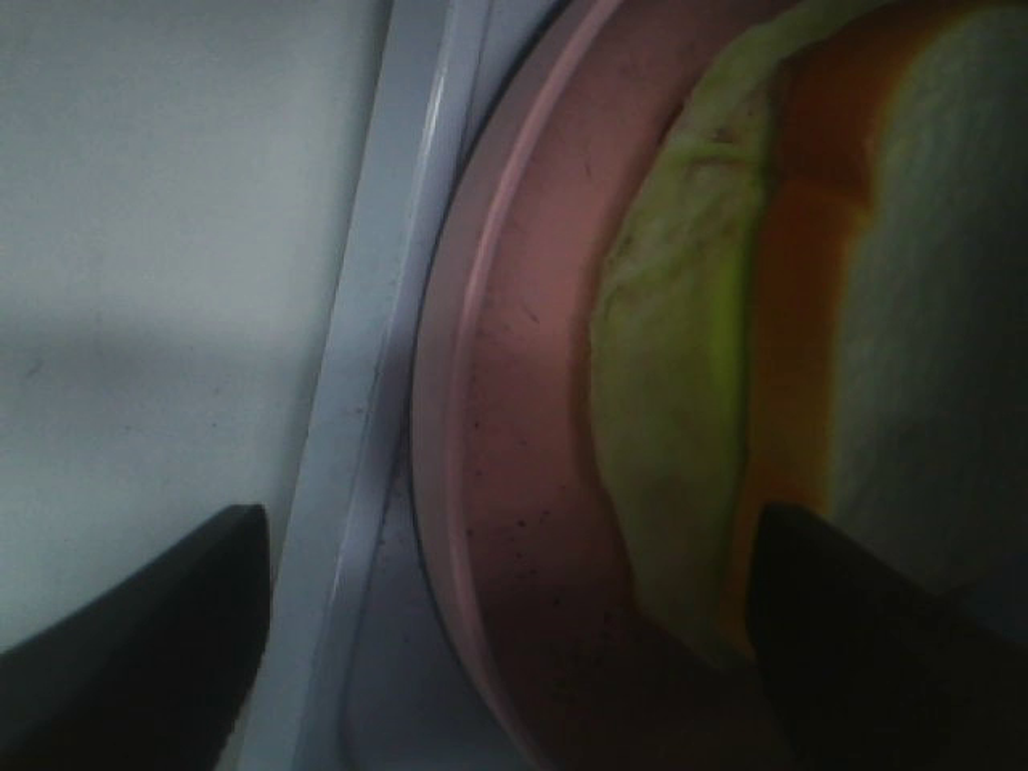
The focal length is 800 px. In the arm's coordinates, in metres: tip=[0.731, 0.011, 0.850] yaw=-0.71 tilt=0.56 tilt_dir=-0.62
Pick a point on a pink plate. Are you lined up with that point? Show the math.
Pink plate: pixel (590, 689)
Spot straight below the gripper: (434, 494)
Offset right in the image ~ 0.039 m
Offset up in the image ~ -0.061 m
Image right, in the arm's axes = (cos(yaw), sin(yaw)) = (cos(-0.71), sin(-0.71)) = (0.758, -0.652)
Image up, in the arm's axes = (-sin(yaw), cos(yaw)) = (0.652, 0.758)
Move = offset right * image right + offset up * image up = 0.039 * (0.758, -0.652) + (-0.061) * (0.652, 0.758) = (-0.010, -0.072) m
New position = tip + move = (0.731, 0.011) + (-0.010, -0.072) = (0.721, -0.061) m
Length of the move = sqrt((-0.010)**2 + (-0.072)**2) = 0.073 m
Lined up (within 0.02 m)? 0.073 >= 0.02, so no
